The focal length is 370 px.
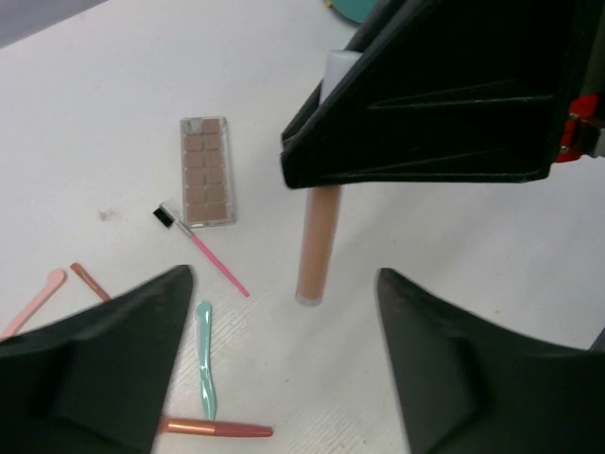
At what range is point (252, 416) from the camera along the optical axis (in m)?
0.329

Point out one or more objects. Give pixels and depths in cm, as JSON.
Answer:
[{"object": "peach tube", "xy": [318, 236], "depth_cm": 14.1}, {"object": "red-orange stick", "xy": [218, 429], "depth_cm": 31.8}, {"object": "pink brush", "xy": [203, 248], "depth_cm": 37.4}]

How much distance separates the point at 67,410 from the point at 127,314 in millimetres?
27

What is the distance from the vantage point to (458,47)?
96mm

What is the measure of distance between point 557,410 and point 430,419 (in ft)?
0.150

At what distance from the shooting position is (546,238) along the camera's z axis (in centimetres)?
42.5

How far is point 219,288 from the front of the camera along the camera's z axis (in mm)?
365

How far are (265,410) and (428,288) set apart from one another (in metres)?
0.204

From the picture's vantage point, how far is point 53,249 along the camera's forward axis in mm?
359

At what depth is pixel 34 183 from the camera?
0.378m

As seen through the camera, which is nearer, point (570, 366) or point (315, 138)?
point (570, 366)

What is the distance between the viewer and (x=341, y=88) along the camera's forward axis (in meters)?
0.105

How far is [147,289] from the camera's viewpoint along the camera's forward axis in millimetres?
114

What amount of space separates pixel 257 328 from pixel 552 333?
0.311m

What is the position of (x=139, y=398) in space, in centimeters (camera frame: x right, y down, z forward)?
(-4.4, 4.6, 10.2)

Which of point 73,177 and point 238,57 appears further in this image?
point 238,57

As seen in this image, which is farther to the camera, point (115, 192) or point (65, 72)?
point (65, 72)

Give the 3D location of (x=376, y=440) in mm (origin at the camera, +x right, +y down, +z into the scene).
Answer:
(71, 189, 334)
